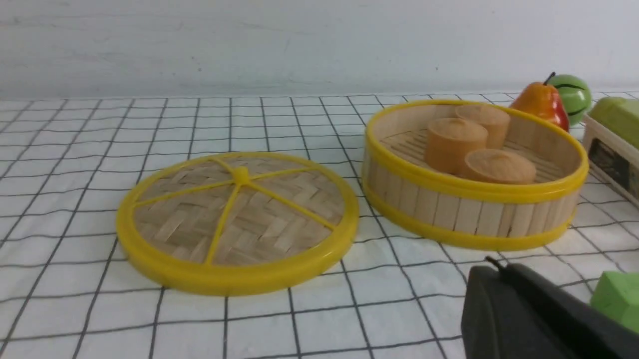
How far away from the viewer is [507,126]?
1.678 ft

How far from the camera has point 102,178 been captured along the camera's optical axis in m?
0.489

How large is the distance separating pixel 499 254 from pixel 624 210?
6.91 inches

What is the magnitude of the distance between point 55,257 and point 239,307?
0.552 feet

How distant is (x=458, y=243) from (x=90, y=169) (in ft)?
1.314

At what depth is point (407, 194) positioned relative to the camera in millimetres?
412

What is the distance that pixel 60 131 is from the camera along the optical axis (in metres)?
0.593

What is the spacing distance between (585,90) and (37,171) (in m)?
0.695

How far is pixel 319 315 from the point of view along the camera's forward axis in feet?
1.074

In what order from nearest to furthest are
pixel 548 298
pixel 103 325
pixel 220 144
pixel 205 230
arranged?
1. pixel 548 298
2. pixel 103 325
3. pixel 205 230
4. pixel 220 144

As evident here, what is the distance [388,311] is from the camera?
33.3 centimetres

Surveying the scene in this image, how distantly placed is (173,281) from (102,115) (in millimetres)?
404

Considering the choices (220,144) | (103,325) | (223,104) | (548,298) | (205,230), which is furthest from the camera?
(223,104)

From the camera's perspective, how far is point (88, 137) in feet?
1.903

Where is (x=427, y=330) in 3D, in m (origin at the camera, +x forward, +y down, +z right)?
(0.319, 0.103, 0.074)

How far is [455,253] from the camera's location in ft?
1.302

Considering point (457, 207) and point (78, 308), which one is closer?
point (78, 308)

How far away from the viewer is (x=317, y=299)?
0.342 meters

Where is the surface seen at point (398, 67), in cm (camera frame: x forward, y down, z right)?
(78.2, -20.5, 13.3)

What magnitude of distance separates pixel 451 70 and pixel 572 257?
0.484 m

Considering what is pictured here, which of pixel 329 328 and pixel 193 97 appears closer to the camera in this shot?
pixel 329 328

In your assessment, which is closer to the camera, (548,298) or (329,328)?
(548,298)

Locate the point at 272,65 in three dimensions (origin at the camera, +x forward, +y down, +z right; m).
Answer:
(0.745, -0.199, -0.082)
